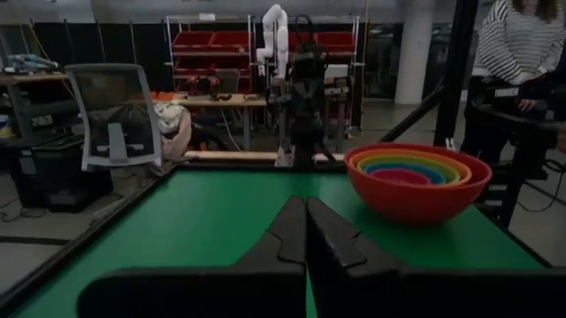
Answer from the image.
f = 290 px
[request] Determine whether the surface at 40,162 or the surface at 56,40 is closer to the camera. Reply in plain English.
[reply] That would be the surface at 40,162.
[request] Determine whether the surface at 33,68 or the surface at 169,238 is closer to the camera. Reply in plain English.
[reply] That would be the surface at 169,238.
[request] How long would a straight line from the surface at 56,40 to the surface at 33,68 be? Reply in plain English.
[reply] Close to 1.30 m.
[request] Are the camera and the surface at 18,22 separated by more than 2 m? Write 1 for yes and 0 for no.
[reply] 1
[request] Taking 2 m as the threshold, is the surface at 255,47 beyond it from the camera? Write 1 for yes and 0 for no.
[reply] 1
